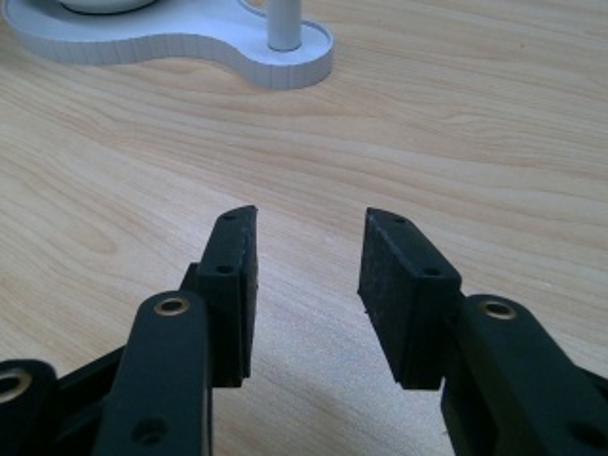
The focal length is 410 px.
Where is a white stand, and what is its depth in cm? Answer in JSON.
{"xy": [202, 29], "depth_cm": 25.5}
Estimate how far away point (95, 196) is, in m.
0.185
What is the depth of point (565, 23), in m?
0.286
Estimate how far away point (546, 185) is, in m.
0.186
